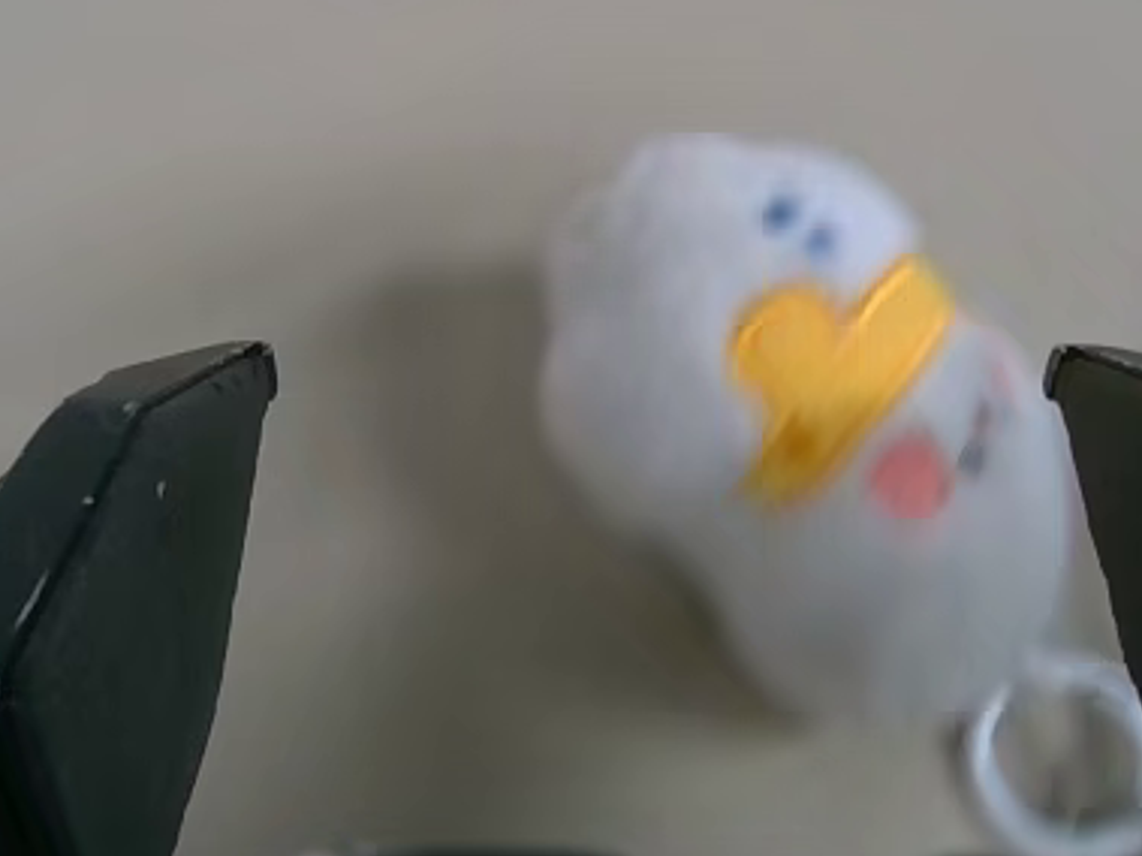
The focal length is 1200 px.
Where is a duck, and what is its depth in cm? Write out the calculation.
Location: (812, 411)
Edge pixels: (590, 194), (1029, 650)
Apparent size = sqrt((1029 - 590)^2 + (650 - 194)^2) = 633 px
Real size ≈ 7.0 cm
Distance = focal length * real size / apparent size = 1200 * 7.0 / 633 = 13.3 cm
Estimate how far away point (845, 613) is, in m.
0.124
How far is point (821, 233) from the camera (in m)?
0.133
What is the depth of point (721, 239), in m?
0.132
